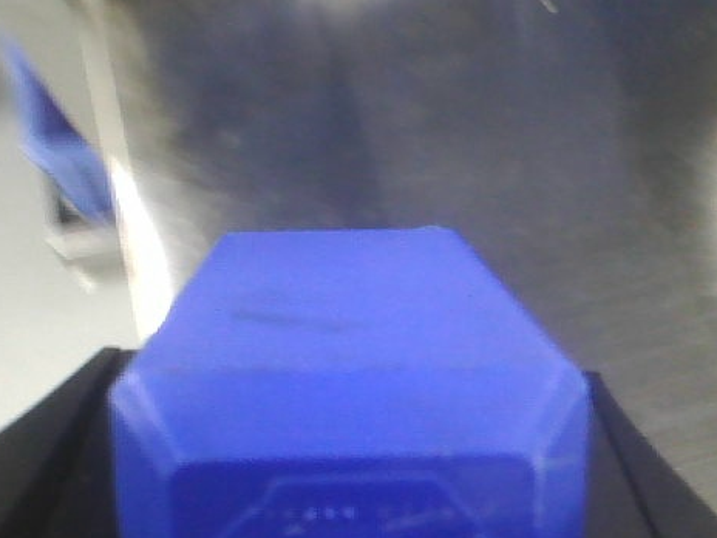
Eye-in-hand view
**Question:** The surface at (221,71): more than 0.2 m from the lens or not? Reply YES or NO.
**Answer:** YES

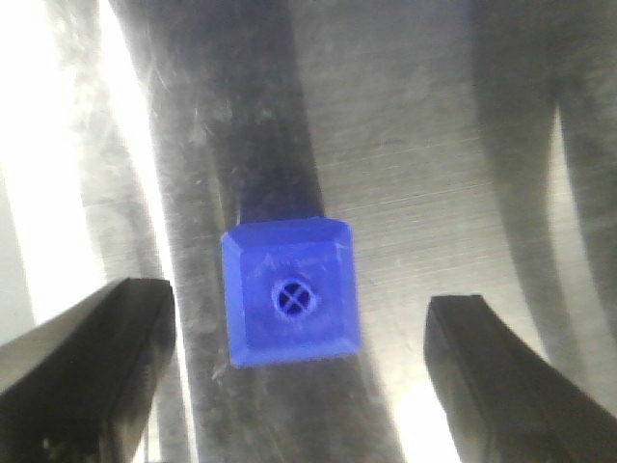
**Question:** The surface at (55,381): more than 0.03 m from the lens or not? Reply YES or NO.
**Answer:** YES

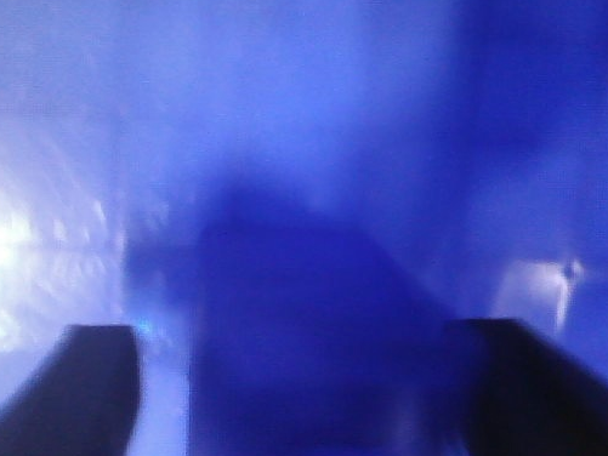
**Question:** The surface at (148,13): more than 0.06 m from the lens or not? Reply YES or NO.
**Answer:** YES

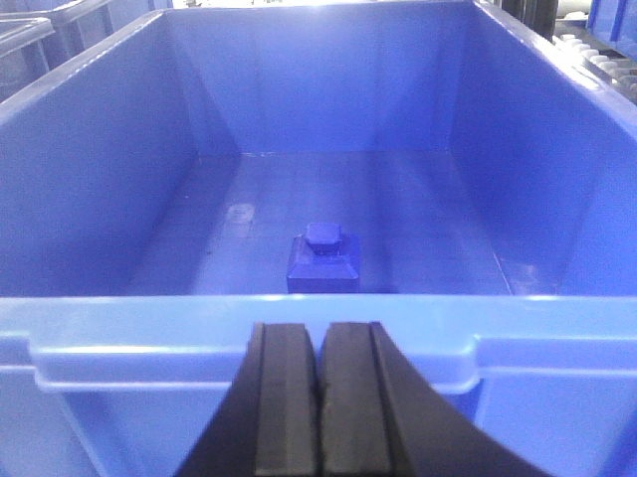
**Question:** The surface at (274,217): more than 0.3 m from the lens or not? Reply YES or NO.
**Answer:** YES

